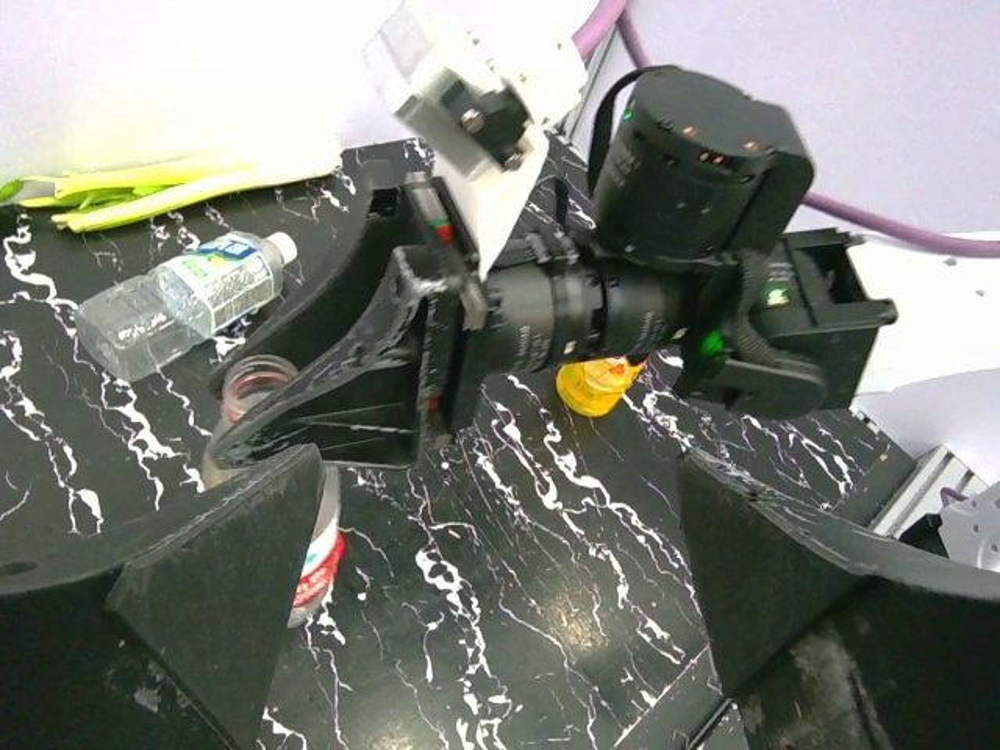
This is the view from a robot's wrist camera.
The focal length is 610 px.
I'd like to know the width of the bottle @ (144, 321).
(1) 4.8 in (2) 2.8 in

(2)

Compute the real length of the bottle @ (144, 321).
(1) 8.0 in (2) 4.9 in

(1)

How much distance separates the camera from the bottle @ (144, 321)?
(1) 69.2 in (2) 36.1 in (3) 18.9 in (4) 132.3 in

(3)

